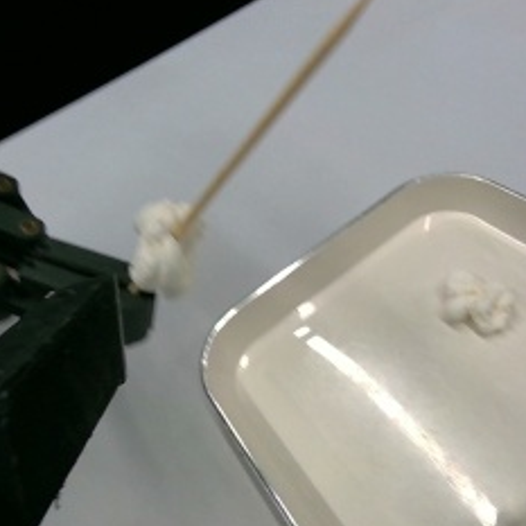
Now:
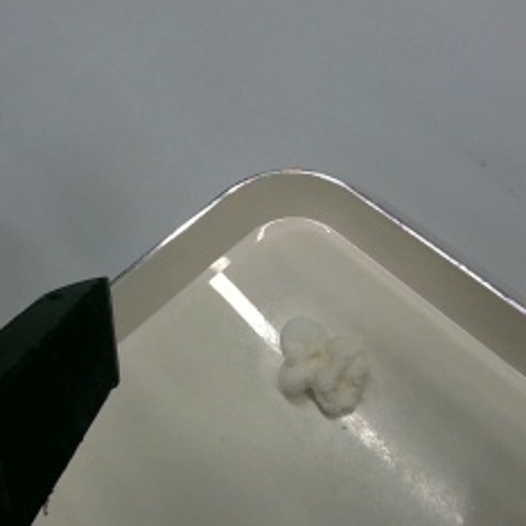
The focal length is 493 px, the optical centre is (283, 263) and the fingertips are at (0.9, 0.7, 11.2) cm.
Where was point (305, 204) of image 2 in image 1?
[455, 199]
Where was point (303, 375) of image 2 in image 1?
[463, 304]
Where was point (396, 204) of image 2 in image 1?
out of view
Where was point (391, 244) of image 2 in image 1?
out of view
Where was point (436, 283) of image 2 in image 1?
out of view
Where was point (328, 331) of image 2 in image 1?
[480, 278]
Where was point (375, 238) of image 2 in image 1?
[513, 219]
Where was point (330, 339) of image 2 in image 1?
[483, 283]
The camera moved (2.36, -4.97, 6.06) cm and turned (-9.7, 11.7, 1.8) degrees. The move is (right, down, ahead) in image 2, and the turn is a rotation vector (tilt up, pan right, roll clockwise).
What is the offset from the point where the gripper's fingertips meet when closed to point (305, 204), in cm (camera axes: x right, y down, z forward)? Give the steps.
Same point in image 1: (455, 199)
Lens distortion: small
Corrected for the turn = (455, 199) rotated by (9.7, -11.7, -1.8) degrees = (349, 113)
Shift in y = 113 - 204 = -91 px
Pixels from centre = 113 - 263 = -150 px
Depth = (focal length * move down - pixels from centre * move ahead) / shift = (493 * (-4.97) - (-150) * 6.06) / (-91) = (-2450.21 - (-909)) / (-91) = -1541.21 / (-91) = 16.9 cm
Right of the camera = (x - centre x) * depth / focal length = (305 - 283) * 16.9 / 493 = 0.8 cm
Down from the camera = (y - centre y) * depth / focal length = (204 - 263) * 16.9 / 493 = -2.0 cm
Offset = (right, down, depth) - fingertips = (0.8, -2.0, 16.9) - (0.9, 0.7, 11.2) = (-0.1, -2.7, 5.7) cm
Is that point where the fingertips would close? no
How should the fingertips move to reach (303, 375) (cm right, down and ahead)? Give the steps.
Same point in image 1: (463, 304)
Lens distortion: small
Corrected for the turn = (463, 304) rotated by (9.7, -11.7, -1.8) degrees = (355, 216)
Shift in y = 216 - 375 = -159 px
Pixels from centre = 216 - 263 = -47 px
Depth = (focal length * move down - pixels from centre * move ahead) / shift = (493 * (-4.97) - (-47) * 6.06) / (-159) = (-2450.21 - (-284.82)) / (-159) = -2165.39 / (-159) = 13.6 cm
Right of the camera = (x - centre x) * depth / focal length = (303 - 283) * 13.6 / 493 = 0.6 cm
Down from the camera = (y - centre y) * depth / focal length = (375 - 263) * 13.6 / 493 = 3.1 cm
Offset = (right, down, depth) - fingertips = (0.6, 3.1, 13.6) - (0.9, 0.7, 11.2) = (-0.3, 2.4, 2.4) cm
Is that point where the fingertips would close? no
